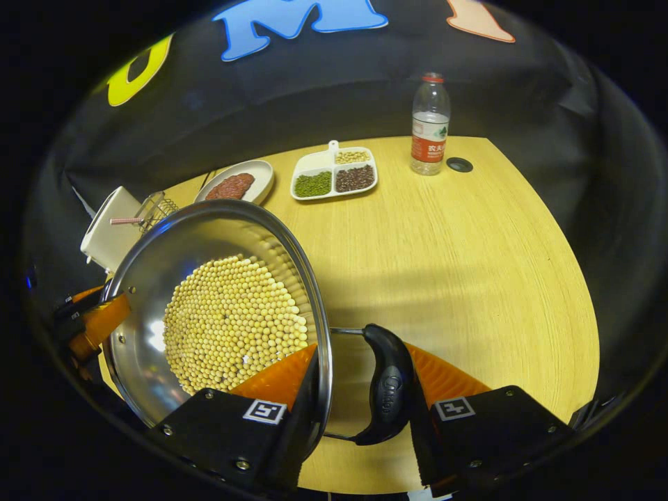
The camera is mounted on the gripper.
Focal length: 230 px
camera-to-tabletop near (x=465, y=265) distance:
27 centimetres
closer to viewer the point at (x=275, y=342) vs the point at (x=297, y=127):
the point at (x=275, y=342)
the point at (x=241, y=147) distance to camera:
55 centimetres
measured depth of the point at (x=460, y=326):
22 centimetres
the point at (x=483, y=327) depth estimate:
21 centimetres
